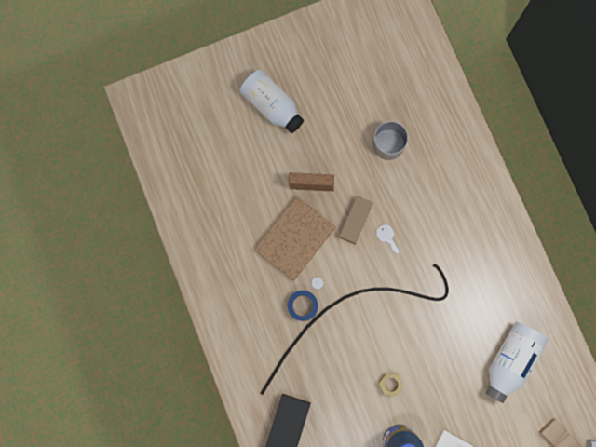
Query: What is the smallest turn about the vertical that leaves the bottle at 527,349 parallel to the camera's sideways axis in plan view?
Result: 59°.
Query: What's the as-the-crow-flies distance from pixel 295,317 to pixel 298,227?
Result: 14 cm.
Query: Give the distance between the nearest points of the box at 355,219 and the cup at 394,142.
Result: 7 cm.
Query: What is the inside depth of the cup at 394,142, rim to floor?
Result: 4 cm.
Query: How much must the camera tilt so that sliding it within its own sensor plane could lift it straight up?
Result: 82°.
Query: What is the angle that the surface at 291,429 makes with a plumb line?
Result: 90°.
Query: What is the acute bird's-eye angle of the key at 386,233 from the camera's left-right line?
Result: 59°.
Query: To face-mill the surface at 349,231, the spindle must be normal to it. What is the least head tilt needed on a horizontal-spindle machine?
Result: 90°.
